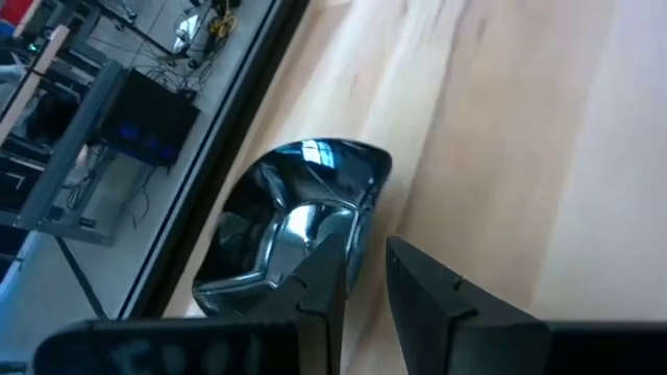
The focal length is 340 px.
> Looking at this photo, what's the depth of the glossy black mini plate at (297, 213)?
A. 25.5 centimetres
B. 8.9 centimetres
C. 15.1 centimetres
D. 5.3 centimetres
C
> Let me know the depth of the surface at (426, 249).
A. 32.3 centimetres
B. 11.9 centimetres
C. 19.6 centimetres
B
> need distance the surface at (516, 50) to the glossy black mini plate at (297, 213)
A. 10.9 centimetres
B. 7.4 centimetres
A
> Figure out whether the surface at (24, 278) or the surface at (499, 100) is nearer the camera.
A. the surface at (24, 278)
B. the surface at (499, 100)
B
